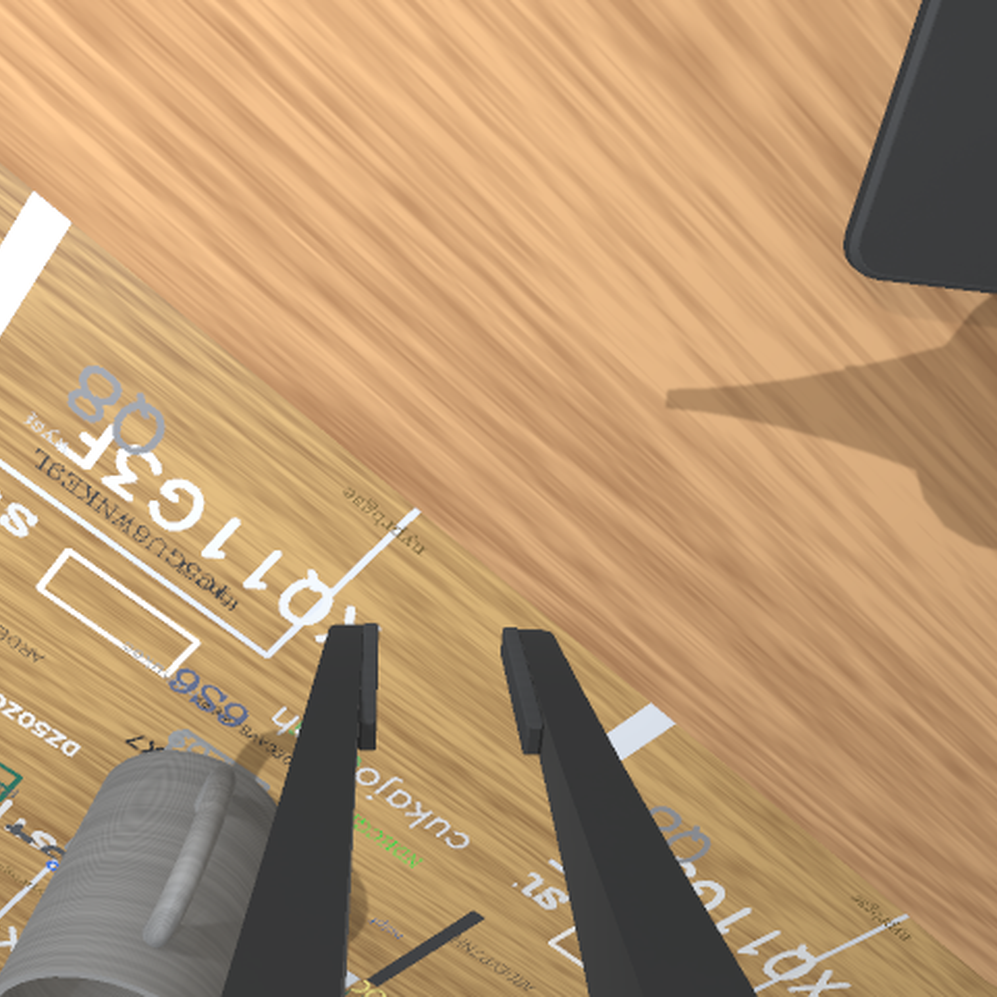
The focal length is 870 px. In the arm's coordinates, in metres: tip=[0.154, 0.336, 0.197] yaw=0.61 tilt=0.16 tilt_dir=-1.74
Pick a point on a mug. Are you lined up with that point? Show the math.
Mug: at (131, 875)
Where the gripper would land: (472, 338)
Gap right in the image ~ -0.104 m
Gap up in the image ~ -0.184 m
Image right, in the arm's axes = (cos(yaw), sin(yaw)) = (cos(0.61), sin(0.61)) = (0.820, 0.573)
Image up, in the arm's axes = (-sin(yaw), cos(yaw)) = (-0.573, 0.820)
Move = gap right * image right + gap up * image up = -0.104 * (0.820, 0.573) + (-0.184) * (-0.573, 0.820) = (0.020, -0.210) m
New position = tip + move = (0.154, 0.336) + (0.020, -0.210) = (0.174, 0.126) m
Distance to move = sqrt(0.020**2 + (-0.210)**2) = 0.211 m
Lined up (within 0.02 m)? 0.211 >= 0.02, so no
